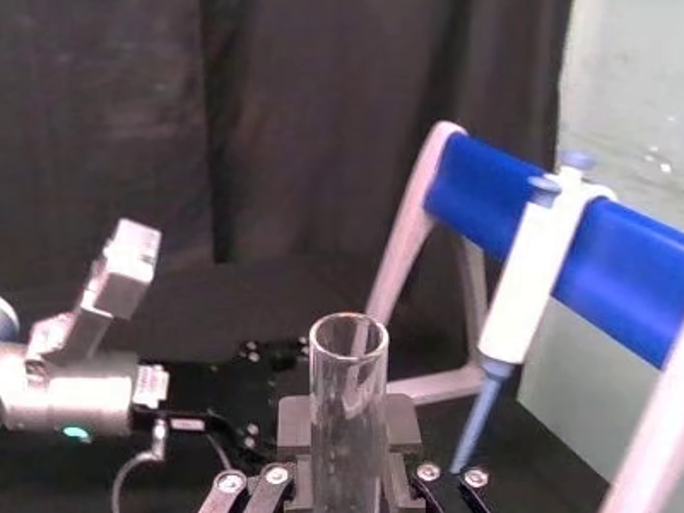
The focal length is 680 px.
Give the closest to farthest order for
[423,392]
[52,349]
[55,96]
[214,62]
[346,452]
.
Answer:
[346,452]
[52,349]
[423,392]
[55,96]
[214,62]

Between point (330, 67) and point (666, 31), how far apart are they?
40.2 centimetres

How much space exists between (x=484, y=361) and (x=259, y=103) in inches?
20.60

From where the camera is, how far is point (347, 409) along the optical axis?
137mm

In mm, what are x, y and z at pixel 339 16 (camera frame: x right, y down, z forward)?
(-3, -306, 838)

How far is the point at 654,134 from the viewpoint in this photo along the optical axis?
0.84 metres

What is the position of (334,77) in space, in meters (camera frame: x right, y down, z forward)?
(-0.010, -0.235, 0.873)

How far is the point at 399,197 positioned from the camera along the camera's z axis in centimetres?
96.8

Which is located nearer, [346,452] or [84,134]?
[346,452]

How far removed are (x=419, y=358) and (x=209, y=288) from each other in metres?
0.28

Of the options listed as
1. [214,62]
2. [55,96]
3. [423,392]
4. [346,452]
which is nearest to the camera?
[346,452]

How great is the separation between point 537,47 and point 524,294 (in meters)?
0.56

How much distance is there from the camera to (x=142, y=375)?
0.47 metres

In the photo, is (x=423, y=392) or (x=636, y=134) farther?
(x=636, y=134)

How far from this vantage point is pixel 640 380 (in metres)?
0.93

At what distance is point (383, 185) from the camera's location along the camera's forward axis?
95.9cm

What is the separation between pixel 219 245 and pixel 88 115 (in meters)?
0.25

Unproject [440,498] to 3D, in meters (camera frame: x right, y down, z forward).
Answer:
(0.019, 0.046, 0.134)

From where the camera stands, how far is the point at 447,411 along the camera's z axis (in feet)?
2.19

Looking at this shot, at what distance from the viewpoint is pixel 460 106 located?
931 millimetres

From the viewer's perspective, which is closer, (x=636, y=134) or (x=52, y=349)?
(x=52, y=349)

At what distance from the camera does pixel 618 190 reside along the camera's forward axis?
0.91 meters

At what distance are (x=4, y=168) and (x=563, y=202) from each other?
2.097 feet
